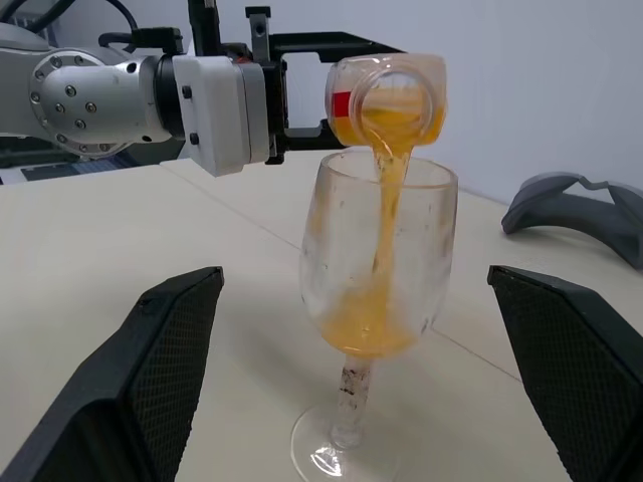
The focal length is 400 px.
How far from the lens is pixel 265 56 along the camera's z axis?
0.197 meters

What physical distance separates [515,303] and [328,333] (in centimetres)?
10.5

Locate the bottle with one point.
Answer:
(387, 100)

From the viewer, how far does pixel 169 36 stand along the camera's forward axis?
0.710ft

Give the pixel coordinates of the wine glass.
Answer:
[378, 271]

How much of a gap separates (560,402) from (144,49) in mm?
243

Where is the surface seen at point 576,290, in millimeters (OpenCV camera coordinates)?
(50, 10, 76)

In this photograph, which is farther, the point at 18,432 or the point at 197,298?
the point at 18,432

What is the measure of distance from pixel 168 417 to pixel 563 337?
7.2cm

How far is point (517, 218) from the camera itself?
0.523m

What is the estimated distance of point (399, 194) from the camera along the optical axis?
148mm

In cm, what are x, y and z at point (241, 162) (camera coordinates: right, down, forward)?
(-3.5, -3.6, 18.4)

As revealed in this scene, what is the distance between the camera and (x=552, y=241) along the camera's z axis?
0.554m

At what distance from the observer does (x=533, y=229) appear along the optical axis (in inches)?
22.83

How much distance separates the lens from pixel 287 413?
0.262 m

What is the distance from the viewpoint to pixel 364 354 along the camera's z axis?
17.7 centimetres

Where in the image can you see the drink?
(387, 191)

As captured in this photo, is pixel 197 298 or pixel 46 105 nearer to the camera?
pixel 197 298

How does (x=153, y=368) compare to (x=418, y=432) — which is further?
(x=418, y=432)

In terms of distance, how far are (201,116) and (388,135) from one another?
0.082m
